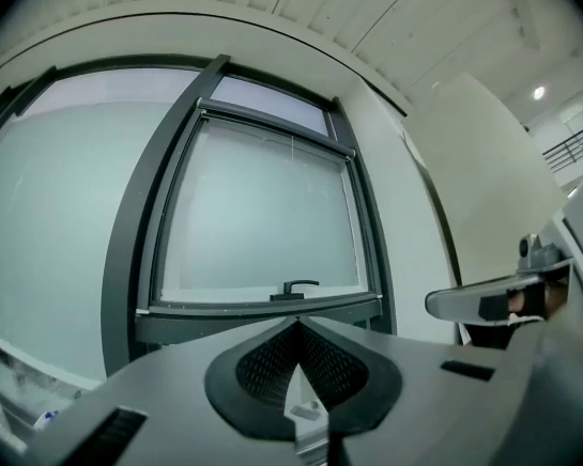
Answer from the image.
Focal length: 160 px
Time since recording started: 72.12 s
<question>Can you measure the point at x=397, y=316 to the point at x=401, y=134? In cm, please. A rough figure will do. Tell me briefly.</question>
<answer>About 89 cm, straight-line.</answer>
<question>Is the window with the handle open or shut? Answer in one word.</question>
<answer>Shut</answer>
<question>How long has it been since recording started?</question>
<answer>It has been 72.12 seconds since recording started.</answer>
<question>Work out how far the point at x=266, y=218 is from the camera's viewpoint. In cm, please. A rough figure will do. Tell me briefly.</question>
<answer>61 cm, roughly.</answer>
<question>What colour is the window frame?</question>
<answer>Dark grey</answer>
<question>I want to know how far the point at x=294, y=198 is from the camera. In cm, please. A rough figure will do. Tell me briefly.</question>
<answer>70 cm or so.</answer>
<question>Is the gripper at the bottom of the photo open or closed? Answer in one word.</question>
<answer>Closed</answer>
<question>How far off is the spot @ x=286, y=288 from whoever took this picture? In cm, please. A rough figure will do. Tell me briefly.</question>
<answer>I'd say 51 cm.</answer>
